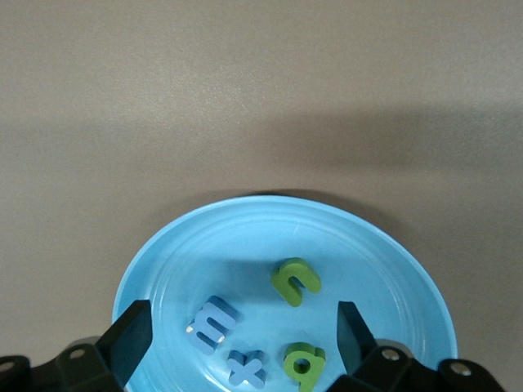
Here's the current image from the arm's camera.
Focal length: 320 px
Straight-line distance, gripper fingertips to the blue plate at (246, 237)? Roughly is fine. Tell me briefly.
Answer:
From the fingertips, the distance to the blue plate at (246, 237) comes to 5 cm.
